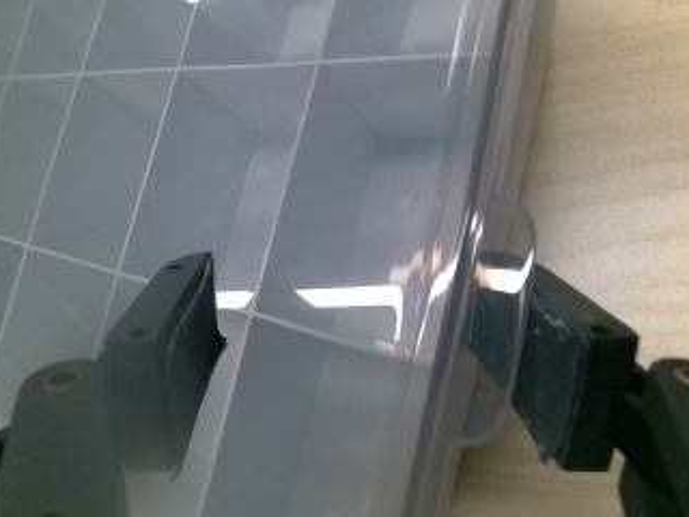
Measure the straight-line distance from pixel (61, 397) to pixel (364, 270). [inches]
5.0 inches
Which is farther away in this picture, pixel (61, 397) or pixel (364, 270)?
Pixel (364, 270)
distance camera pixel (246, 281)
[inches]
7.7 inches
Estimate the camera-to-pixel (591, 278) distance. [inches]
6.1 inches
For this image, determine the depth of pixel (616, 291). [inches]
6.0 inches
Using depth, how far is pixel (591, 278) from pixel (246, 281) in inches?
5.0 inches
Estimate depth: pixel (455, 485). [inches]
6.2 inches
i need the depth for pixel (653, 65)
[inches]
6.4 inches
